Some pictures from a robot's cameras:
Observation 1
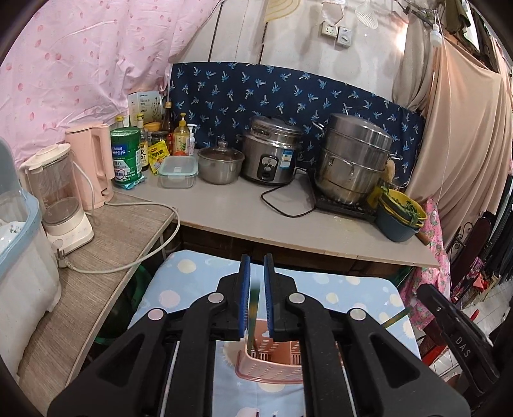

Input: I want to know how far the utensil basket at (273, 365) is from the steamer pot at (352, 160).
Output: 650 mm
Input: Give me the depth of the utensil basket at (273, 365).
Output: 183 mm
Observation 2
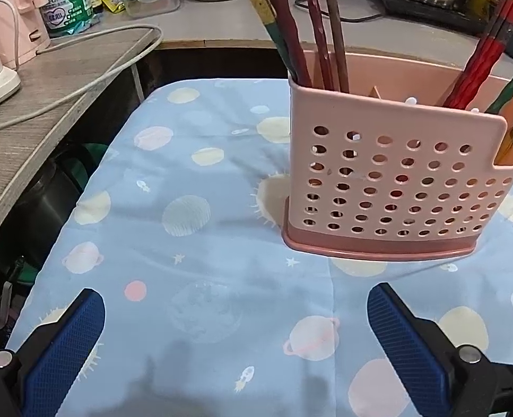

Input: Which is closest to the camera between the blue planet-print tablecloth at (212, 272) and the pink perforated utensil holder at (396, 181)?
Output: The pink perforated utensil holder
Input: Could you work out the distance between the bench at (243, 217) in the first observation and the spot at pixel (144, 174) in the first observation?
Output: 486 mm
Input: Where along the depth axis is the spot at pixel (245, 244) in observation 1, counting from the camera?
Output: 621 mm
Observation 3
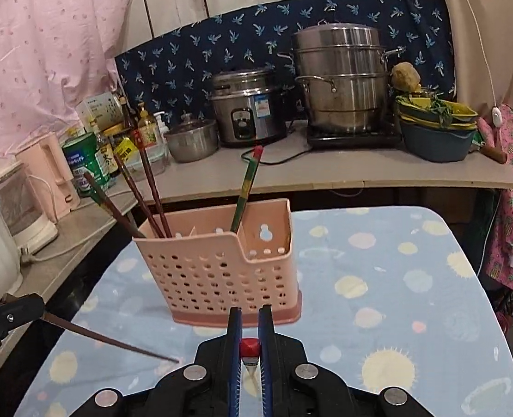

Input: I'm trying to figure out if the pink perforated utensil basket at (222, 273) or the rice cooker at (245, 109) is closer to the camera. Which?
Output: The pink perforated utensil basket
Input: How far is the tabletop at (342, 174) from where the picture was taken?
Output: 653 mm
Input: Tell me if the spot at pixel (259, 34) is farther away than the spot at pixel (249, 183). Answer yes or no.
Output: Yes
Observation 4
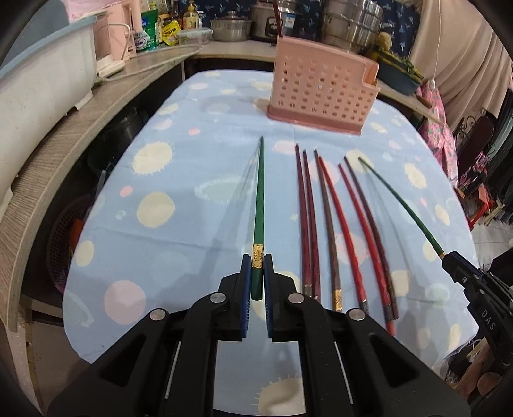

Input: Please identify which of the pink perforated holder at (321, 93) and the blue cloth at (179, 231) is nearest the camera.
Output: The blue cloth
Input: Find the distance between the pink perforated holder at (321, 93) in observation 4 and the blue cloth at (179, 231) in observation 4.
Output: 286 mm
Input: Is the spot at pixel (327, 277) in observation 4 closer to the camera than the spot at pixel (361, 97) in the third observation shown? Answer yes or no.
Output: Yes
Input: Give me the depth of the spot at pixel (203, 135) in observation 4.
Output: 278 mm
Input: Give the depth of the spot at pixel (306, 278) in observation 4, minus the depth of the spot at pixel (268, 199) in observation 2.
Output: -132 mm
